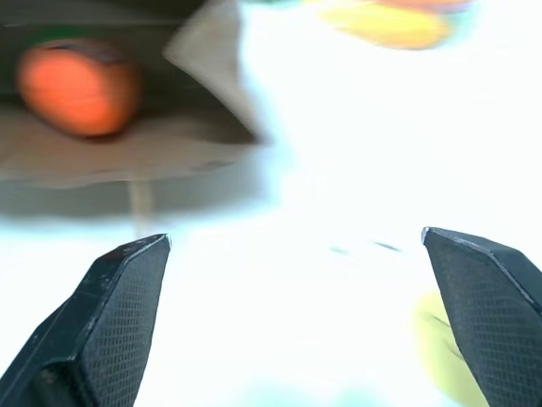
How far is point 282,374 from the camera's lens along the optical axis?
0.15 m

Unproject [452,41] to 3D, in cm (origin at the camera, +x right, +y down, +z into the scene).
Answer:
(18.9, -16.8, 38.7)

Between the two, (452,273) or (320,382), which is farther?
(320,382)

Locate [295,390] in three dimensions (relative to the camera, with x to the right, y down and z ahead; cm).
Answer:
(1.0, 7.5, 14.9)

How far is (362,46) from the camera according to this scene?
363 mm

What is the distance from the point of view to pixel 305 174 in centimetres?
23.7

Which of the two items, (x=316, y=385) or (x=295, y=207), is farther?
(x=295, y=207)

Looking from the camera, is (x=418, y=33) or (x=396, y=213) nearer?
(x=396, y=213)

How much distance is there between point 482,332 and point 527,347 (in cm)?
1.2

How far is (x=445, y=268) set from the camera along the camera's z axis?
0.303 ft

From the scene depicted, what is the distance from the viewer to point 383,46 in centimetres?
36.4

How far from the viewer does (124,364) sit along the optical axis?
7.0 cm

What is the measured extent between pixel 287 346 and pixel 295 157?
125mm

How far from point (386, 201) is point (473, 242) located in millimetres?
148

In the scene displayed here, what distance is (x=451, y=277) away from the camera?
0.09 m

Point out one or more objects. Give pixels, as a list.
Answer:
- carrot plush (79, 87)

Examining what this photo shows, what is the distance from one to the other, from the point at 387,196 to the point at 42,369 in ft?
0.68

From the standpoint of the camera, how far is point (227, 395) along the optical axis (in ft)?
0.47
